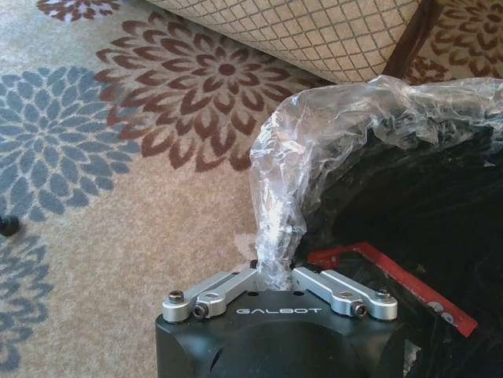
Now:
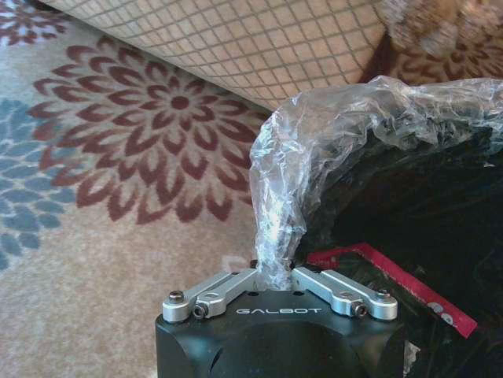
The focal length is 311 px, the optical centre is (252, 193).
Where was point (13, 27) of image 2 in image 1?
[75, 5]
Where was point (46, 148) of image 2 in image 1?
[112, 107]
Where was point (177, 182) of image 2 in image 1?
[229, 137]
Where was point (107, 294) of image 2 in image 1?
[174, 228]
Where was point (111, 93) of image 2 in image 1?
[165, 61]
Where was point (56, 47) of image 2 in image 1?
[113, 22]
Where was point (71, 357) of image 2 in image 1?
[148, 277]
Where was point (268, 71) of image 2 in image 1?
[315, 31]
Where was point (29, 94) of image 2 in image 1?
[93, 62]
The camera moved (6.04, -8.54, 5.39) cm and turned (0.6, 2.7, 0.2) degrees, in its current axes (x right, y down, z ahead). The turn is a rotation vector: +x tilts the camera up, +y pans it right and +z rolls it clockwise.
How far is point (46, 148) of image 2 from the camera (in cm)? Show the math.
In image 1: (112, 107)
Lens distortion: small
With the camera's turn undone = (112, 107) rotated by (-0.6, -2.7, -0.2) degrees = (94, 109)
Disparity in x = 94 - 46 = 48 px
Pixels from centre = 94 - 252 = -158 px
Depth = (focal length × move right - pixels from centre × move ahead) / disparity = (311 × 6.04 - (-158) × 5.39) / 48 = (1878.44 - (-851.62)) / 48 = 2730.06 / 48 = 56.9 cm
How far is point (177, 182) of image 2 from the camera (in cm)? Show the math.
In image 1: (229, 137)
Lens distortion: small
With the camera's turn undone = (229, 137) rotated by (-0.6, -2.7, -0.2) degrees = (214, 140)
Disparity in y = 140 - 182 = -42 px
Pixels from centre = 140 - 193 = -53 px
Depth = (focal length × move down - pixels from centre × move ahead) / disparity = (311 × (-8.54) - (-53) × 5.39) / (-42) = (-2655.94 - (-285.67)) / (-42) = -2370.27 / (-42) = 56.4 cm
